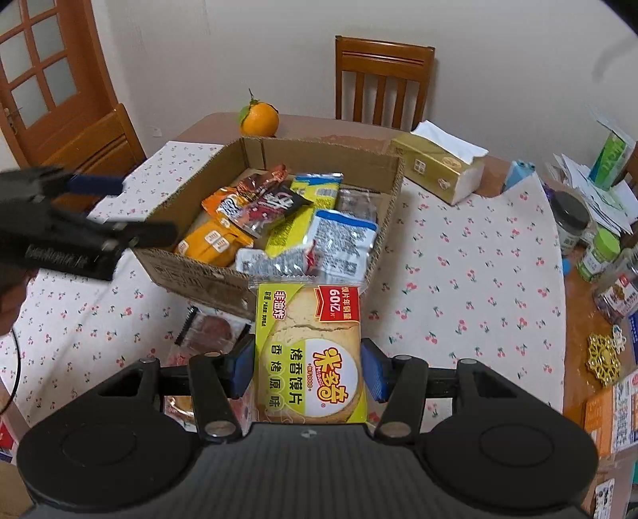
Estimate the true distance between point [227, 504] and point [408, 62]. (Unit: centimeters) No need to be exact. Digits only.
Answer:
121
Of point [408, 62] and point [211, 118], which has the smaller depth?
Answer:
point [211, 118]
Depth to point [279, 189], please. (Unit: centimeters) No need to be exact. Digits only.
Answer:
37
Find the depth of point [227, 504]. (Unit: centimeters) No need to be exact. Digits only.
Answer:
4
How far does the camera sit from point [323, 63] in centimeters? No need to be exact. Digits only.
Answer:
101
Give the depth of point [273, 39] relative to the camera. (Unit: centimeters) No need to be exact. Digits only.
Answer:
98
